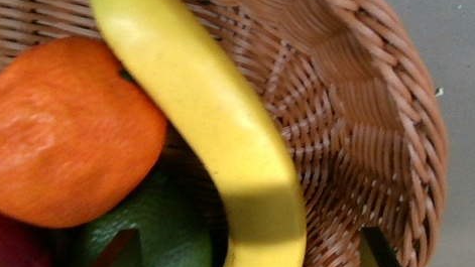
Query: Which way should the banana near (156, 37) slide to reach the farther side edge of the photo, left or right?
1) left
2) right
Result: 2
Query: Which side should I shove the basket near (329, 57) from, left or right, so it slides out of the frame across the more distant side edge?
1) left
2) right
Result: 2
